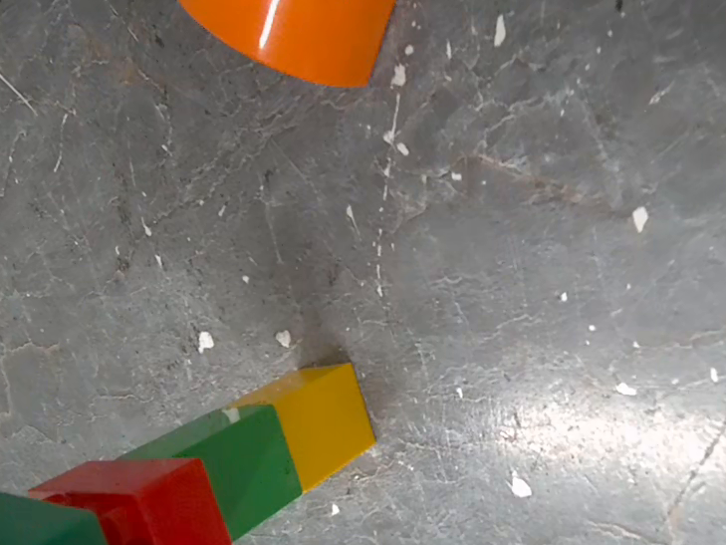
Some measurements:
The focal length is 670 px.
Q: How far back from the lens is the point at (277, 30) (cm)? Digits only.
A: 20.4
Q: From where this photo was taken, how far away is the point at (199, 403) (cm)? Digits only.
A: 33.5
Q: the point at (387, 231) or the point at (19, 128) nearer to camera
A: point at (387, 231)
